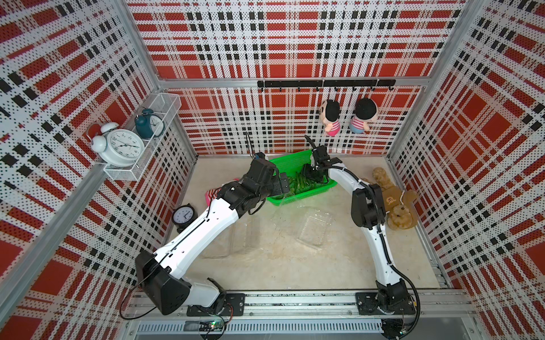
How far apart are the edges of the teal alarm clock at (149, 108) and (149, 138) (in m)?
0.12
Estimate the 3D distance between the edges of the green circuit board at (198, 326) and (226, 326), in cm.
11.7
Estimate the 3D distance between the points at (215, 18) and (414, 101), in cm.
93.6
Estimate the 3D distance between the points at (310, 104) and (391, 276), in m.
0.80
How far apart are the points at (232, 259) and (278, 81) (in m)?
0.77
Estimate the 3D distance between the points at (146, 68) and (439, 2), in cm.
111.9
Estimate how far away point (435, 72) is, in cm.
86.8
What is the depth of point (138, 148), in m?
0.68
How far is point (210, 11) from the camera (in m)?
0.73
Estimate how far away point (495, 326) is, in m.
0.67
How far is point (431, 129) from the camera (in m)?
0.95
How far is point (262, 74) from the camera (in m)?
0.91
